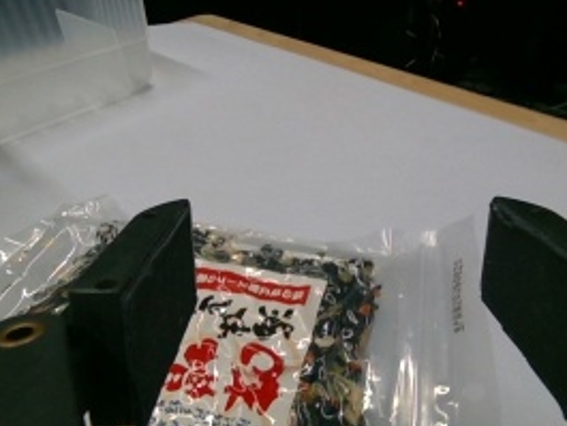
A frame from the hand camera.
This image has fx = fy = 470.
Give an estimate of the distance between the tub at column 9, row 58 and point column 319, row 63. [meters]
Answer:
0.322
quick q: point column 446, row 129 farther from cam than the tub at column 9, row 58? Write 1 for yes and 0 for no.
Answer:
0
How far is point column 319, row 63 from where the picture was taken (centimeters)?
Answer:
49.6
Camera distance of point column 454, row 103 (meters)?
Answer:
0.433
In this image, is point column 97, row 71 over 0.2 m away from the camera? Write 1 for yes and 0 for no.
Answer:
1
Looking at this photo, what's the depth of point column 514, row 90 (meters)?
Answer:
1.742
